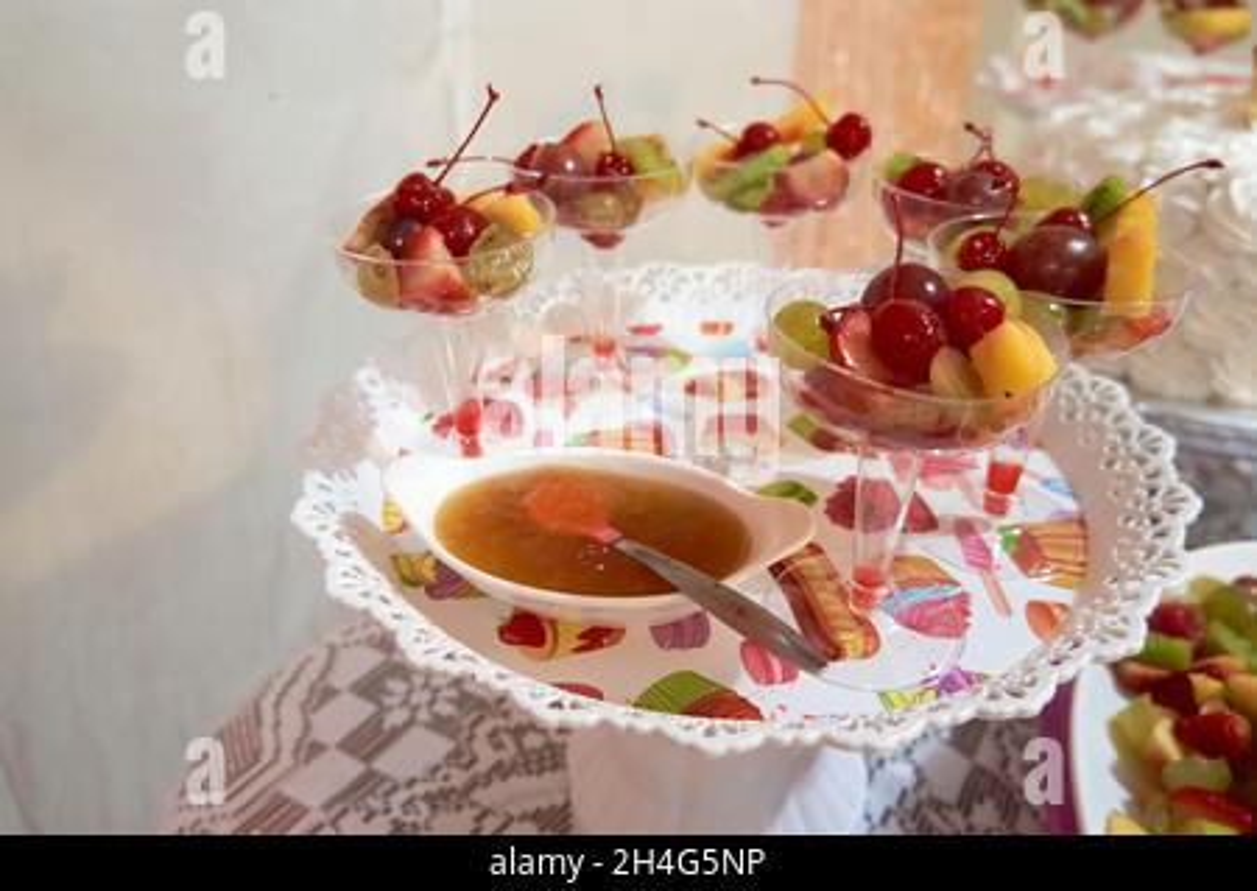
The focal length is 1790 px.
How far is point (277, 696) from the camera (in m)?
0.780
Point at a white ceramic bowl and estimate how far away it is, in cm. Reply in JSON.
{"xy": [456, 473], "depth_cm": 65.2}
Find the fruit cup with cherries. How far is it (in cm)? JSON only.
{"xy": [909, 400], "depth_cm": 57.1}
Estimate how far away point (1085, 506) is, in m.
0.686
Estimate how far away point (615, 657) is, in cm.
59.0
